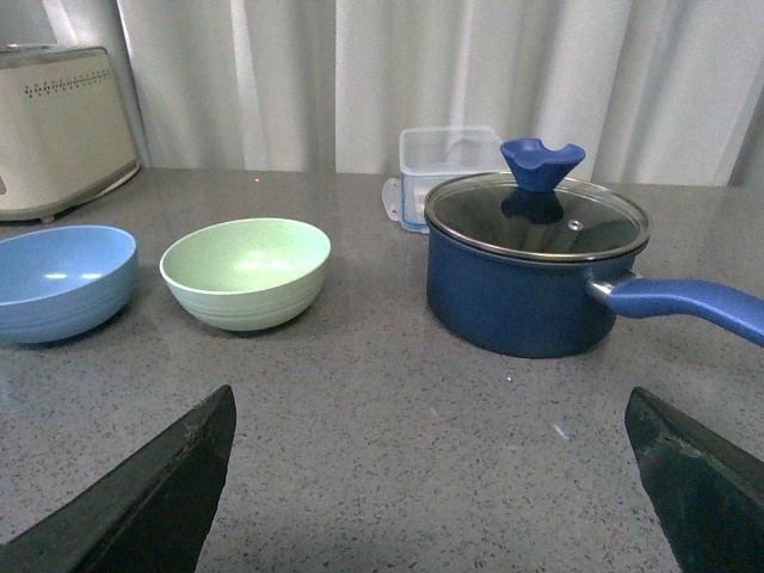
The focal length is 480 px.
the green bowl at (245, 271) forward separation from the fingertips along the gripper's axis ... 11.9 inches
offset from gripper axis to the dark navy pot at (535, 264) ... right 3.4 inches, then down 2.5 inches
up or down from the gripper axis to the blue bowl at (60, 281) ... down
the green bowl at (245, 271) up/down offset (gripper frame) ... down 5.0 inches
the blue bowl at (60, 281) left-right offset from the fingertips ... left 11.7 inches
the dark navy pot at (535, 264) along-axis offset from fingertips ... 7.5 inches
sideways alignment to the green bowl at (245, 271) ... left 5.2 inches
